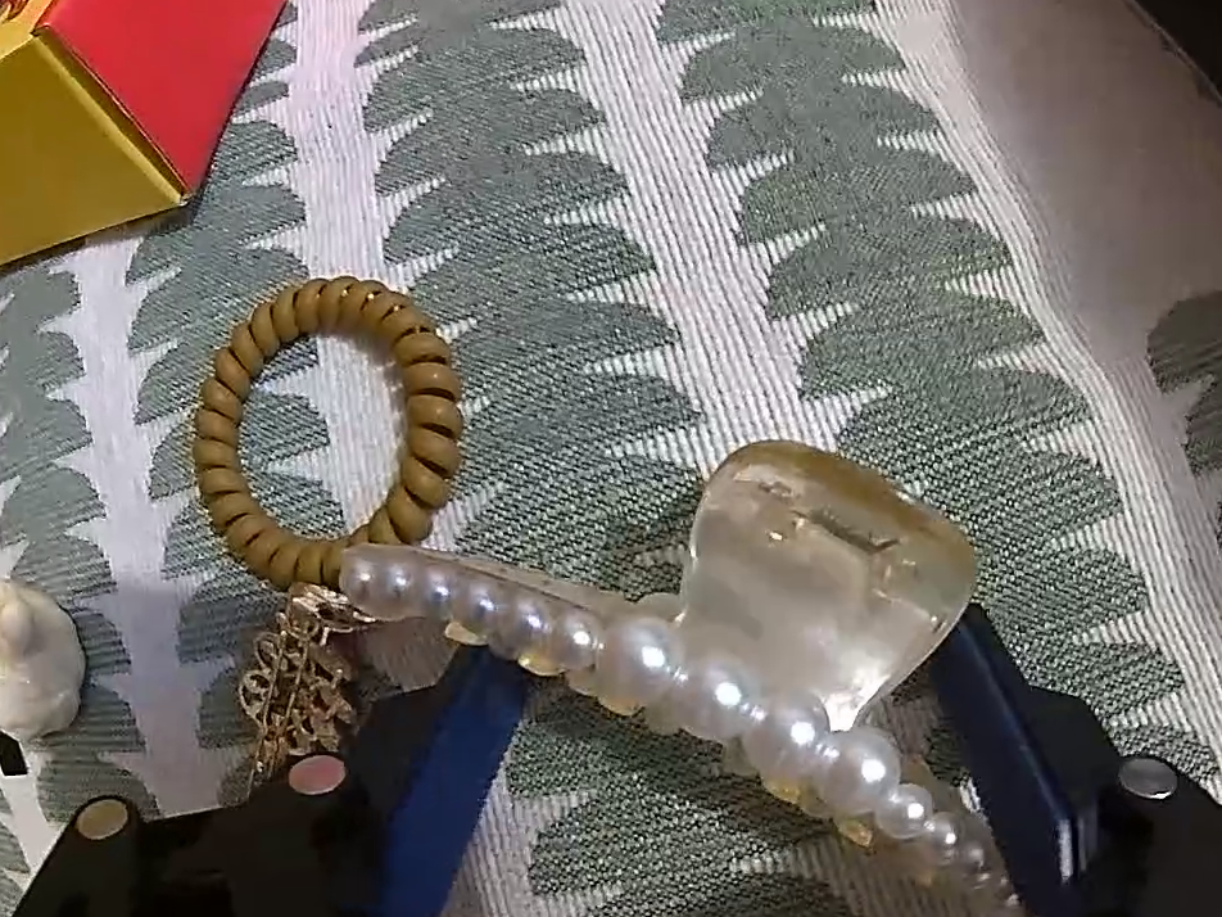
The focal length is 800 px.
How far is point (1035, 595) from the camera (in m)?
0.116
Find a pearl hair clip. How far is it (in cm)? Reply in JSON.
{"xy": [819, 583], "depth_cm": 9.3}
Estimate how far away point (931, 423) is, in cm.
12.5
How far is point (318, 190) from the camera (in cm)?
14.3
